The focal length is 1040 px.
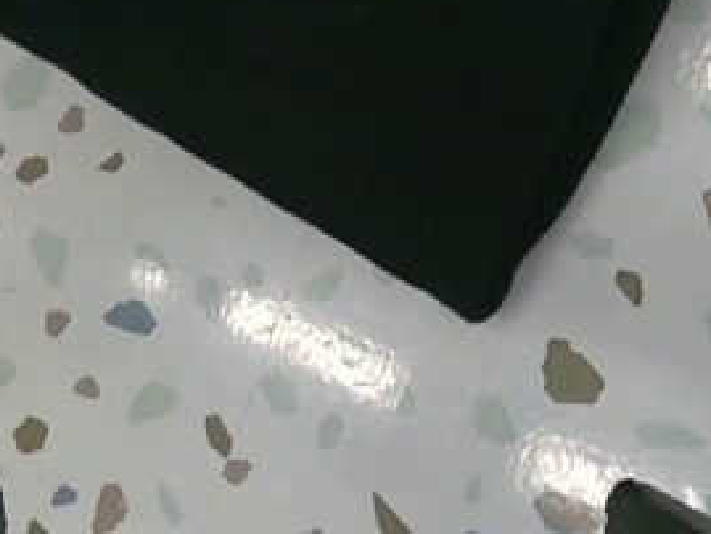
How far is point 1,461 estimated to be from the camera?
0.357 metres

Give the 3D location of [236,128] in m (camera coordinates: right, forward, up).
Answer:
(-0.035, 0.308, 0.040)

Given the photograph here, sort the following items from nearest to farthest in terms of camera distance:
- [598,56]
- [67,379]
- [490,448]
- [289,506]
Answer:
[598,56] < [490,448] < [289,506] < [67,379]

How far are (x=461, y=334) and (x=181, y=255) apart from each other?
93 mm

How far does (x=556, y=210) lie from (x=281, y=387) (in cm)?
9.8

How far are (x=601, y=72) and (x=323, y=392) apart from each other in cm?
11.8

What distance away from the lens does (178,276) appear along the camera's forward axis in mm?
326

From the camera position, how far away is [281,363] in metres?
0.313

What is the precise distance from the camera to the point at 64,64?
13.08 inches

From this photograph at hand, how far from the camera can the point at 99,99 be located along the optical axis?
1.095 ft

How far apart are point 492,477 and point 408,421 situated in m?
0.029

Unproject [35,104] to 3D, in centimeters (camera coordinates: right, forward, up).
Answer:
(-10.5, 34.3, 5.3)

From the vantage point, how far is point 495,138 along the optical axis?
277 millimetres

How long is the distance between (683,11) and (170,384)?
0.599 ft

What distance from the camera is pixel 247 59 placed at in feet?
0.995

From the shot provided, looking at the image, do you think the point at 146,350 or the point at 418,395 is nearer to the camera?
the point at 418,395

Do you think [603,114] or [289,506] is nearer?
[603,114]

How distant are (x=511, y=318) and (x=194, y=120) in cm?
11.0

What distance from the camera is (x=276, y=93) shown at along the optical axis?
0.988 ft

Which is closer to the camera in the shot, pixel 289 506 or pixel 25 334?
pixel 289 506

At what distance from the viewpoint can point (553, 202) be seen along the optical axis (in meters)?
0.274

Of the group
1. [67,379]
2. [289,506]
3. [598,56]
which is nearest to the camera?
[598,56]

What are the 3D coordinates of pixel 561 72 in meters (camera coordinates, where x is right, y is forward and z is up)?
(0.051, 0.269, 0.048)
